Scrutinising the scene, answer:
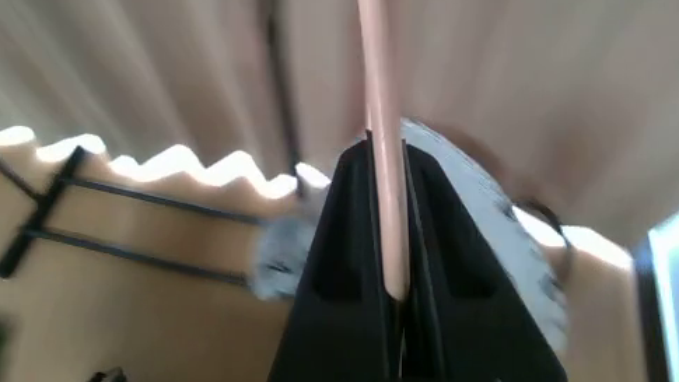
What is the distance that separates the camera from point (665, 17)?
24.10 inches

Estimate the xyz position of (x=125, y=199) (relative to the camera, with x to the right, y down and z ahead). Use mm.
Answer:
(-533, 20, 1145)

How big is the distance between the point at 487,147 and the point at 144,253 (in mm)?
818

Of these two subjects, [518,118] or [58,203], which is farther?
[58,203]

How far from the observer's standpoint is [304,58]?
832 mm

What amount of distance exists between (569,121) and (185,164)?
90.2 cm

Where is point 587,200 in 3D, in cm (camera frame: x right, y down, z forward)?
(56.8, 2.3, 102.3)

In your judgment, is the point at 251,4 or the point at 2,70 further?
the point at 2,70

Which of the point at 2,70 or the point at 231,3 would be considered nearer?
the point at 231,3

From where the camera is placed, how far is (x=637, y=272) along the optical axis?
108.0 centimetres

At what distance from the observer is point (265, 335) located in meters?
1.00

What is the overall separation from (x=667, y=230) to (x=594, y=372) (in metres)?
0.36

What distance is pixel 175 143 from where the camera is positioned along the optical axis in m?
1.15

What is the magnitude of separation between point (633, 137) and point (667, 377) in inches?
19.42

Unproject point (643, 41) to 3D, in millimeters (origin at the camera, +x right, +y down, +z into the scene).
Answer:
(453, -224, 653)

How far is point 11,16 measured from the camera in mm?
819

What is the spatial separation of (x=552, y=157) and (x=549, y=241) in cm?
29.5

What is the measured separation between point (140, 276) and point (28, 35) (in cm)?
54.7

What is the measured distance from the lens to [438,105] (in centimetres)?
87.7

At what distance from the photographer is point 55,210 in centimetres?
113.5

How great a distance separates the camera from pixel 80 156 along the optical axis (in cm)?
119.9
